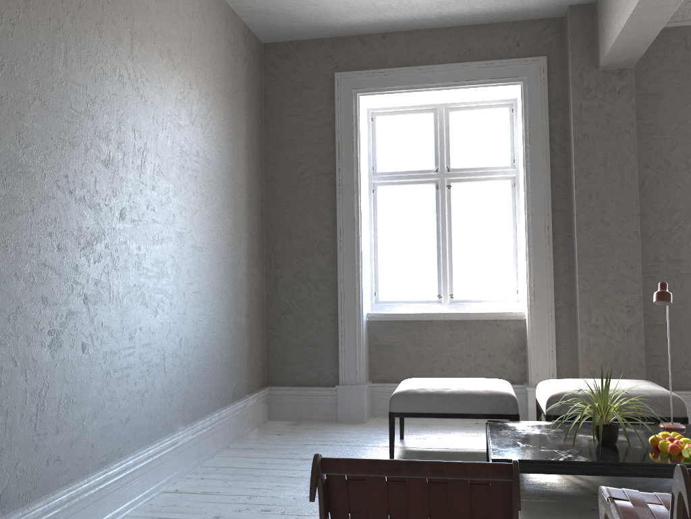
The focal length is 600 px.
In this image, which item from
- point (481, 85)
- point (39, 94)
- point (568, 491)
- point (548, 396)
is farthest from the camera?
point (481, 85)

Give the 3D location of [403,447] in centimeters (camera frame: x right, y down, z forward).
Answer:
(22, 132, 420)

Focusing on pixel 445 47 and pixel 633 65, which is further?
pixel 445 47

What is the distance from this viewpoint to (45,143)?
8.36 ft

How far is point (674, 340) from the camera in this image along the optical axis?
463 centimetres

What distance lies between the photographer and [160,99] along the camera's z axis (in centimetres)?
351

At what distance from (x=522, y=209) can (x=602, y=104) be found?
3.31 ft

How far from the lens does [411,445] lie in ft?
13.9

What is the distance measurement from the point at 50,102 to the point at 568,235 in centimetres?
374

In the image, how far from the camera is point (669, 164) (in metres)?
4.69

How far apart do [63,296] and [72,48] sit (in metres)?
1.13

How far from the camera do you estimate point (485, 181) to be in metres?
5.32

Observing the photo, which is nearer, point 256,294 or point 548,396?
point 548,396

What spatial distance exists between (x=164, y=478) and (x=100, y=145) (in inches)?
73.8

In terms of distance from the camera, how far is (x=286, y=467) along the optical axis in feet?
12.4

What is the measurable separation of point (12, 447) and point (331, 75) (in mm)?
3829

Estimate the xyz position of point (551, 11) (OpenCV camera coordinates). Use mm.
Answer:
(1444, -1980, 4784)

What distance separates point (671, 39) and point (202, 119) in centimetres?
366

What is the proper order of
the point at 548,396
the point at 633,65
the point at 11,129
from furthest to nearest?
the point at 633,65 → the point at 548,396 → the point at 11,129

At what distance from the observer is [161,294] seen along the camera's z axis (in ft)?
11.4

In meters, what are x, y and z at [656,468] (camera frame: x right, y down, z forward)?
(1.32, 0.96, 2.76)

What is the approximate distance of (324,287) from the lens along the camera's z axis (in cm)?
512

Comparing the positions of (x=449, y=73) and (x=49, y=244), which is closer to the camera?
(x=49, y=244)
